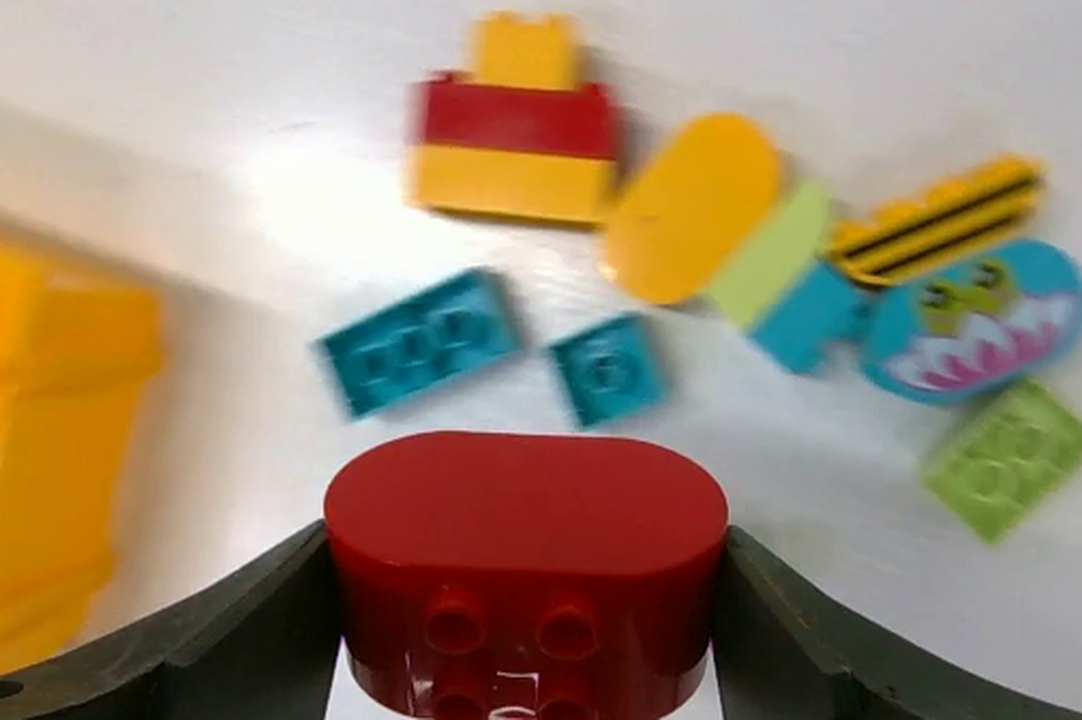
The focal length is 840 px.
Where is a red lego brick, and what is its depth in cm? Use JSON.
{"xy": [528, 579], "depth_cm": 11.8}
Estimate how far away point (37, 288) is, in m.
0.248
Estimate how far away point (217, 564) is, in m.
0.334
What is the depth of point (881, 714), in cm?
6.8
